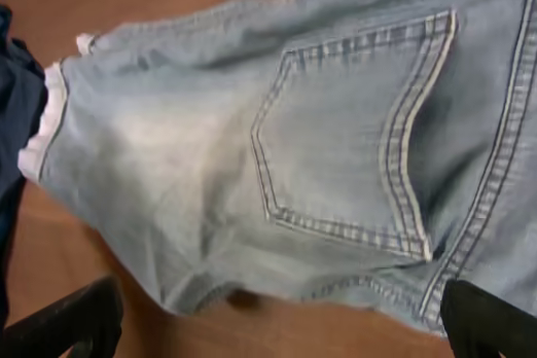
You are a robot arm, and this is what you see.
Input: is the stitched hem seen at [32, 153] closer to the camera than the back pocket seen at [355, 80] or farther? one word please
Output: farther
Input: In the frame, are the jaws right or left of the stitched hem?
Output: right
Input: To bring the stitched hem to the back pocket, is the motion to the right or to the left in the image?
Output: right
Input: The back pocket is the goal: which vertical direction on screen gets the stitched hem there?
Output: up
